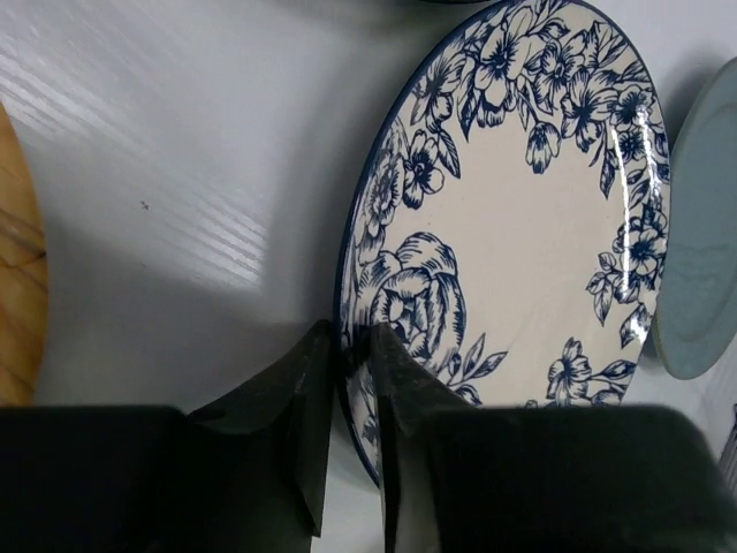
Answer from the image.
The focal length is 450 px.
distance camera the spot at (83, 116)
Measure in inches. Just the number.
4.0

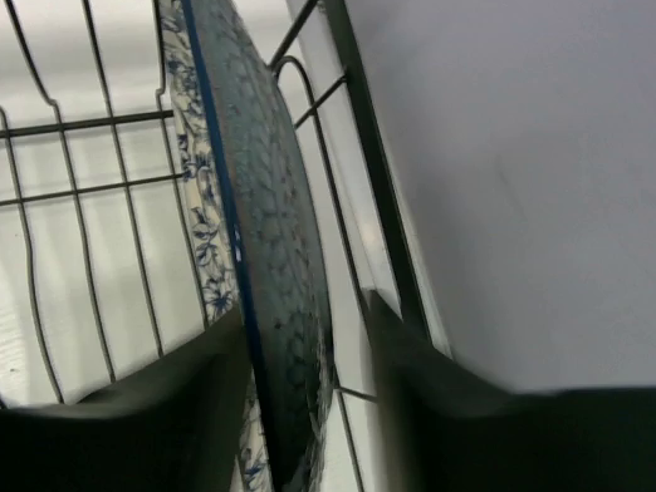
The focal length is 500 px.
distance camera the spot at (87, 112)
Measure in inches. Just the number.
11.6

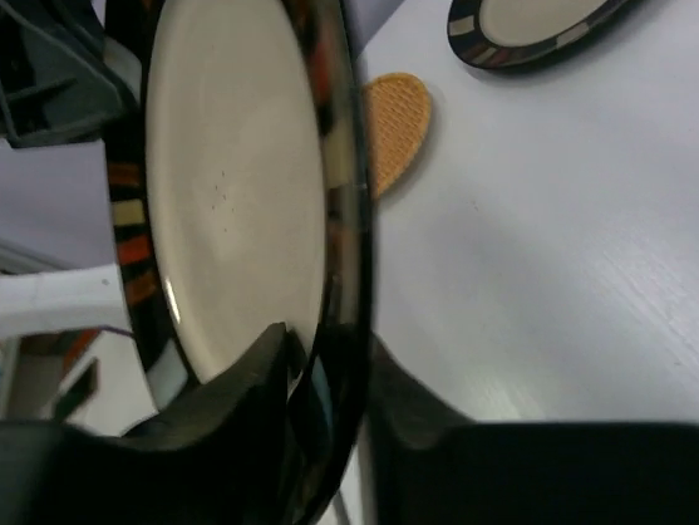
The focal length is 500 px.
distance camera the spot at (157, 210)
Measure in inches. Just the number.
9.8

